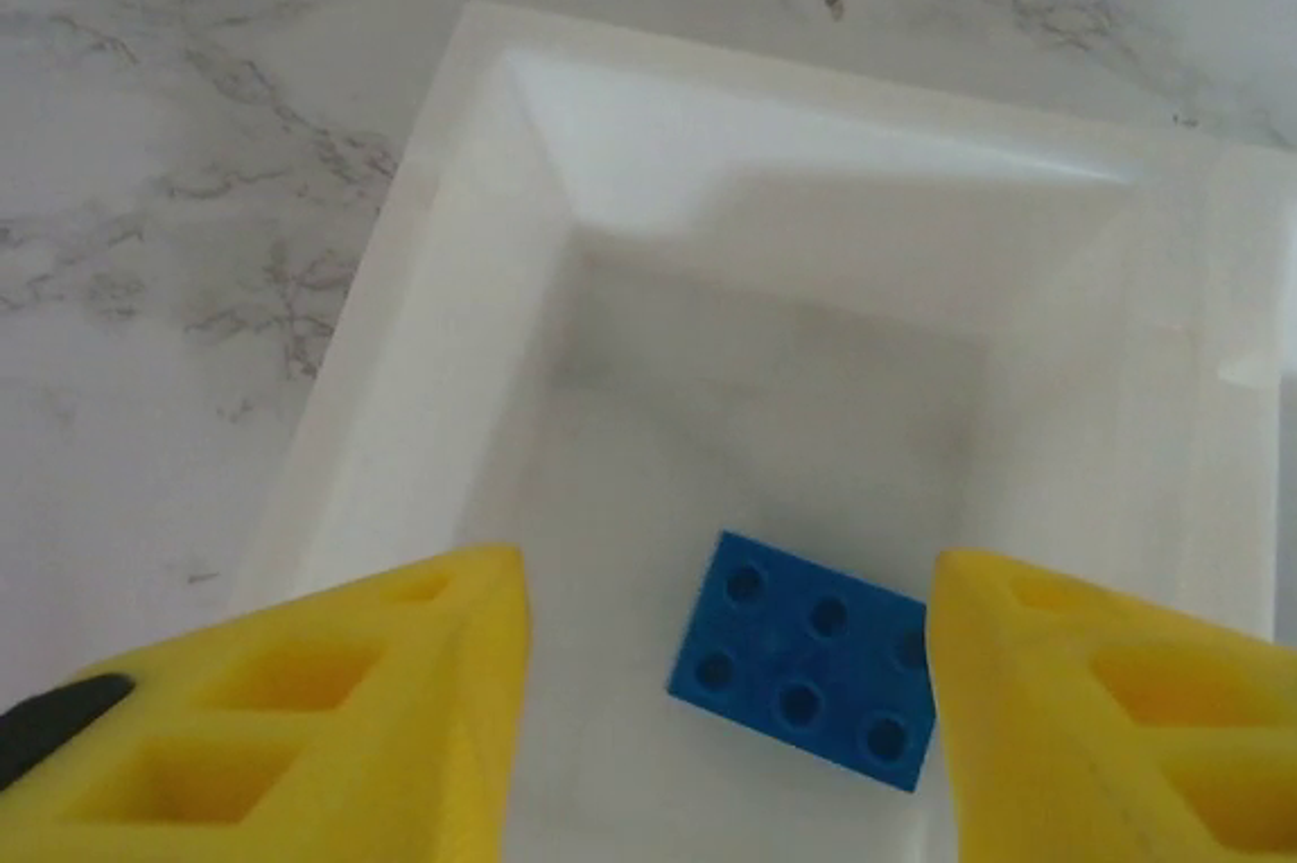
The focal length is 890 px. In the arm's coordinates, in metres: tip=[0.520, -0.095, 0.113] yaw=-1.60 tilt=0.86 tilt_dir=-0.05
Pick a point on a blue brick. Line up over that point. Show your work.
Blue brick: at (801, 660)
Spot straight below the gripper: (720, 608)
Offset right in the picture ≈ 0.014 m
Offset up in the picture ≈ -0.009 m
Picture right, in the arm's axes = (cos(yaw), sin(yaw)) = (cos(-1.60), sin(-1.60)) = (-0.029, -1.000)
Picture up, in the arm's axes = (-sin(yaw), cos(yaw)) = (1.000, -0.029)
Move = offset right · picture right + offset up · picture up = 0.014 · (-0.029, -1.000) + (-0.009) · (1.000, -0.029) = (-0.009, -0.014) m
Target = tip + move = (0.520, -0.095) + (-0.009, -0.014) = (0.511, -0.109) m
Length of the move = √((-0.009)² + (-0.014)²) = 0.017 m
Already lined up (within 0.02 m)? 0.017 < 0.02, so yes
